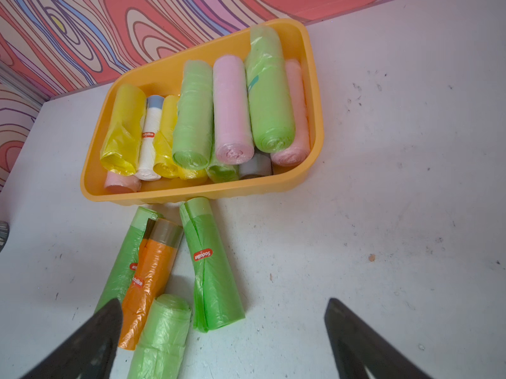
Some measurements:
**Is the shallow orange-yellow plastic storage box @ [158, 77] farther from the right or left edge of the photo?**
right

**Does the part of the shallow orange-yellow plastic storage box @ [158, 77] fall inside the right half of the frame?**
no

